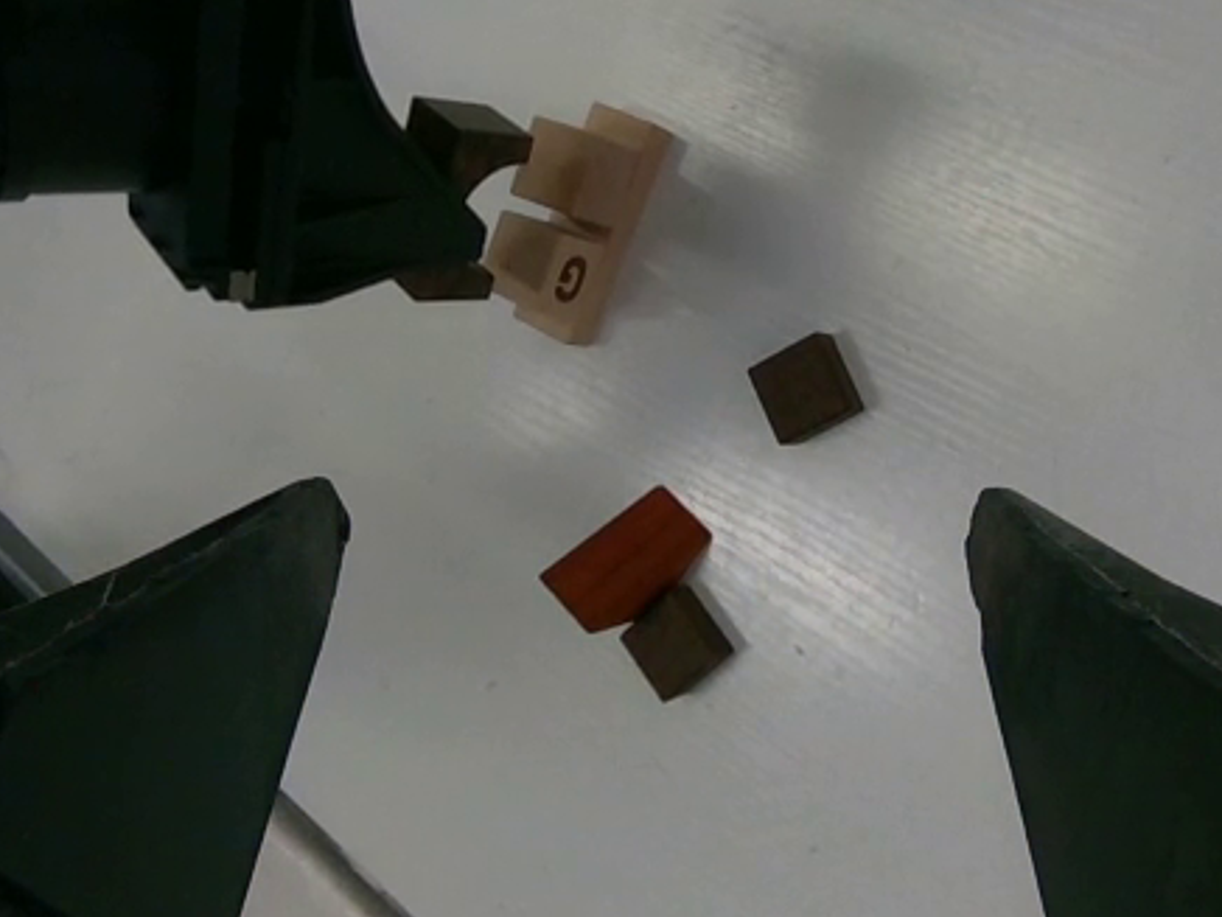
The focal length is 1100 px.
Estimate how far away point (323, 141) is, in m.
0.292
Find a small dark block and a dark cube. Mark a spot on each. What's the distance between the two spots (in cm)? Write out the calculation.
Small dark block: pixel (674, 646), depth ≈ 39.5 cm
Dark cube: pixel (805, 388), depth ≈ 37.6 cm
Offset across the image ≈ 10.3 cm
Depth offset = 39.5 - 37.6 = 1.9 cm
Total distance = √(offset across the image² + depth offset²) = √(10.3² + 1.9²) = 10.5 cm
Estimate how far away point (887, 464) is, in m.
0.376
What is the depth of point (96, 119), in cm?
25.3
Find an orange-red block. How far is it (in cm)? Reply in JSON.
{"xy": [626, 562], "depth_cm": 39.7}
